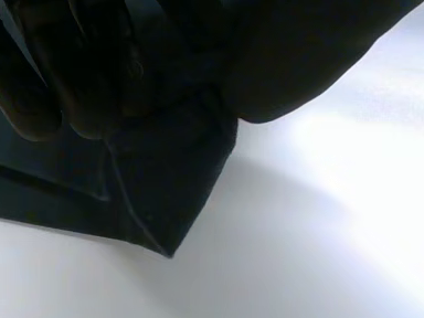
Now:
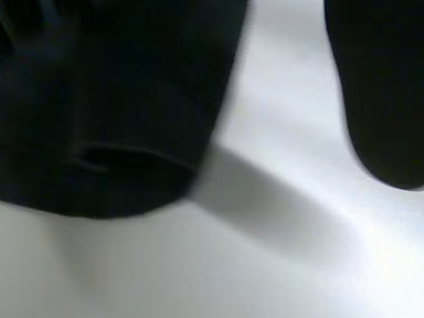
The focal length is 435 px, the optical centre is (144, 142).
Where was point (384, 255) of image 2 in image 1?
out of view
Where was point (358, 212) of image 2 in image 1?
out of view
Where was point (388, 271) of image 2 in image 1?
out of view
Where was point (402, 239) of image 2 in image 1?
out of view
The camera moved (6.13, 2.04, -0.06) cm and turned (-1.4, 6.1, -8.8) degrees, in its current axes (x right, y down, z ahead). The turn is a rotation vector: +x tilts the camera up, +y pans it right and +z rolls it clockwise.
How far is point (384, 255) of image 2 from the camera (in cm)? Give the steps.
In image 1: out of view, so can't triangulate
Depth by eye ≈ 26.1 cm
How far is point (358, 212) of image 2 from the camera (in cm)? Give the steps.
In image 1: out of view, so can't triangulate
Depth by eye ≈ 27.1 cm
